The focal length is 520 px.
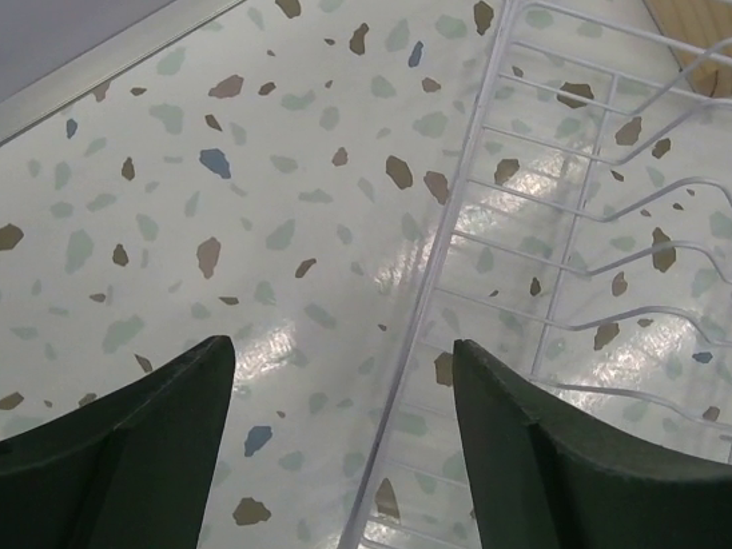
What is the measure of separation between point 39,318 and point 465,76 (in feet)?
0.902

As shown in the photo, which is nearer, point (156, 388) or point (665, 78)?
point (156, 388)

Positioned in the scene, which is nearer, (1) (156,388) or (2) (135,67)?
(1) (156,388)

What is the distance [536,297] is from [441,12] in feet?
0.569

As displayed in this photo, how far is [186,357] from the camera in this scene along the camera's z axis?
12.3 centimetres

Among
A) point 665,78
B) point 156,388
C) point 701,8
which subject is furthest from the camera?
point 665,78

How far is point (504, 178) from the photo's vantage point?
294 mm

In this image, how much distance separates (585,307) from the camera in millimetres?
291

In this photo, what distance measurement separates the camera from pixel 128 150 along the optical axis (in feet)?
0.956

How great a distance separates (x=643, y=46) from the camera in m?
0.299

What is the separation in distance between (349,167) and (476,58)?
98 mm

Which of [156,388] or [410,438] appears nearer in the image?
[156,388]

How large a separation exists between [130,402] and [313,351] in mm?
195

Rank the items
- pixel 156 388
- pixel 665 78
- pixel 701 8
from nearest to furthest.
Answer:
pixel 156 388 → pixel 701 8 → pixel 665 78

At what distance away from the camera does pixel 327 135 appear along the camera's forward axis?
29.4 cm

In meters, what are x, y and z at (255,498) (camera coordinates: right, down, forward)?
(-0.059, 0.121, 0.283)

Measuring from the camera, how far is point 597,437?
0.262 ft

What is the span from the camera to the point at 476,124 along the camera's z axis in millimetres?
295

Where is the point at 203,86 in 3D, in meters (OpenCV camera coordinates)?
(-0.093, -0.108, 0.294)

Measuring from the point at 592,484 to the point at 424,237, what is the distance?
0.777ft

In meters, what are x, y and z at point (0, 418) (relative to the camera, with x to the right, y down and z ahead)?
(-0.198, 0.078, 0.283)

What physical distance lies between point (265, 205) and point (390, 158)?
0.075 m

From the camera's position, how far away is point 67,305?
0.940 feet
